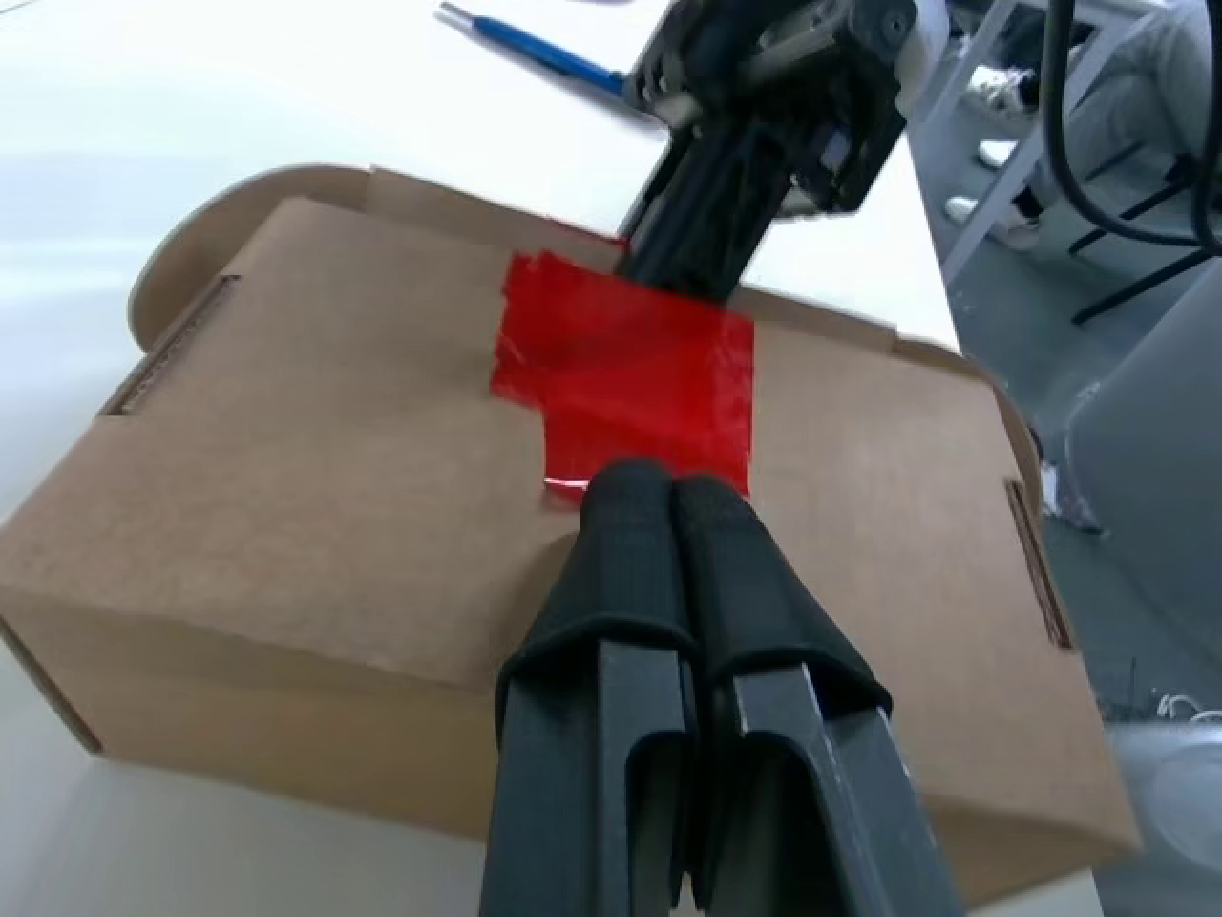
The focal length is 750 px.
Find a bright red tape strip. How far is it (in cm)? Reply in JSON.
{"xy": [634, 371], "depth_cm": 13.2}
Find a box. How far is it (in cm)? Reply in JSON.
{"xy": [277, 574], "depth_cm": 9.3}
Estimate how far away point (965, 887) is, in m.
0.12
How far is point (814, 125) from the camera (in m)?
0.17
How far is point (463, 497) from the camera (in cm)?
10.6
